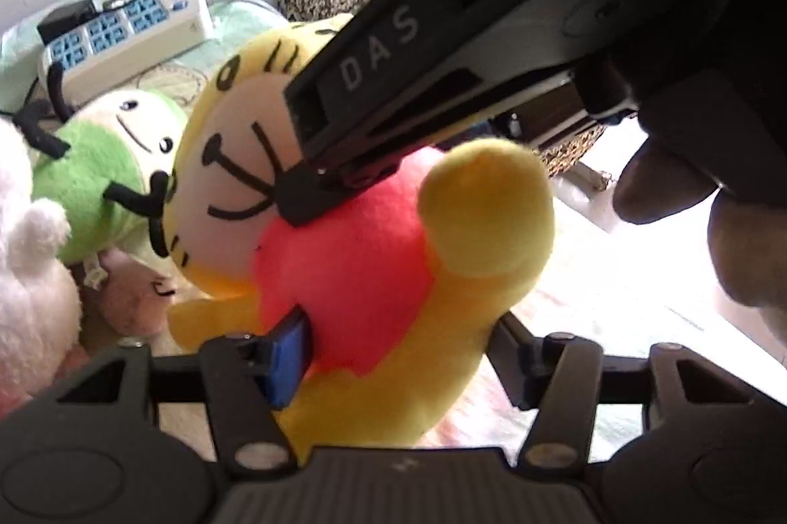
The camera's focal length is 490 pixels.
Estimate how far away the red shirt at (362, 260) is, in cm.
13.4
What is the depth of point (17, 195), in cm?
15.9
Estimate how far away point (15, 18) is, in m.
0.458
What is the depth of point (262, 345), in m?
0.105
